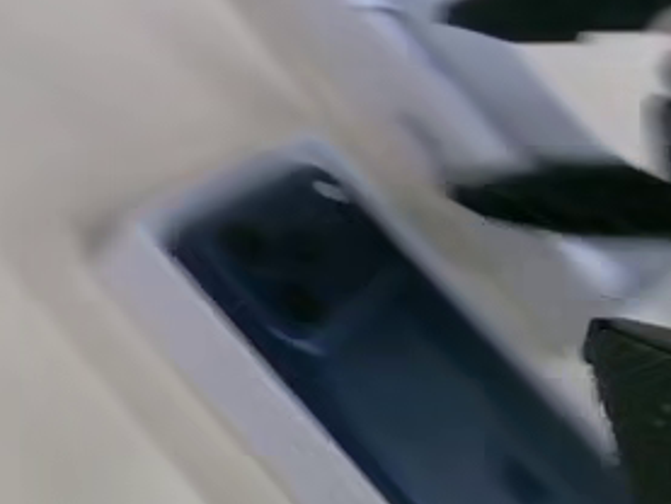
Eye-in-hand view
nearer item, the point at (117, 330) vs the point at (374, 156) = The point at (117, 330).
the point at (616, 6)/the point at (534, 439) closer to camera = The point at (534, 439).
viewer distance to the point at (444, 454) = 222mm.
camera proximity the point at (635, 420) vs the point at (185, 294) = The point at (635, 420).
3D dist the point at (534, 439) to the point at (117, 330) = 108mm.
